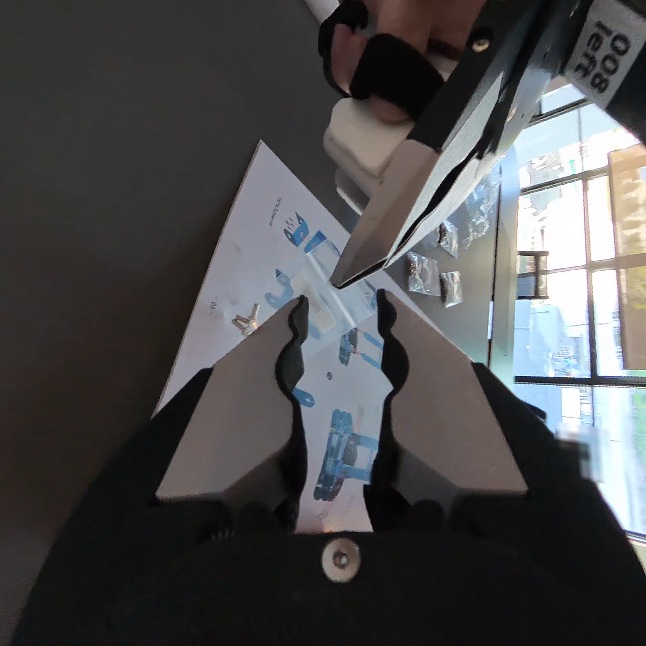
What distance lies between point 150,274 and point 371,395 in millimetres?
165

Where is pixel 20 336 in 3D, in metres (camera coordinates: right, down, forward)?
(-0.097, 0.004, 0.117)

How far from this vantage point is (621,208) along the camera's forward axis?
3.290 m

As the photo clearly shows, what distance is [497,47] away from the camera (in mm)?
110

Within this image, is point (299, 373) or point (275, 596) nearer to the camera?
point (275, 596)

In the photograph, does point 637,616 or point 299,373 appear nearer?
point 637,616

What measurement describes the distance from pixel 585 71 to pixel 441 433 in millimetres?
193

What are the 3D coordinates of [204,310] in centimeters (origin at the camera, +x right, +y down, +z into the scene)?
(-5.3, -0.5, 15.9)

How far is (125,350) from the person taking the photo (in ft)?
0.454

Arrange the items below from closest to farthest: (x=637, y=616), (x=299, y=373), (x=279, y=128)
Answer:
(x=637, y=616) < (x=299, y=373) < (x=279, y=128)

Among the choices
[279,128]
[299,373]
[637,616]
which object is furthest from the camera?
[279,128]

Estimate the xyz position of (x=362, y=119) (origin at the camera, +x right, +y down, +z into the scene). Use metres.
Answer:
(0.018, -0.088, 0.145)

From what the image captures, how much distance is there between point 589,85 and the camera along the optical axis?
154 mm

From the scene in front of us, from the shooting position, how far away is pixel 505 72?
0.126 metres

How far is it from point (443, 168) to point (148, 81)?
0.133 meters

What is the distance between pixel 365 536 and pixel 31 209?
145 millimetres

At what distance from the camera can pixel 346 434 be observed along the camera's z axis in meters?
0.216

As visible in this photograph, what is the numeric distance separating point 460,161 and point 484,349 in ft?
1.384

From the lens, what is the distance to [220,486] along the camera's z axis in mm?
65

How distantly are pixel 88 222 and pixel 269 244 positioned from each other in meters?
0.085

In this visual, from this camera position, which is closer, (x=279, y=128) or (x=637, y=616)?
(x=637, y=616)

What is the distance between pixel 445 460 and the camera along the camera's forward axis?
0.218 ft

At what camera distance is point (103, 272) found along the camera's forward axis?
135mm
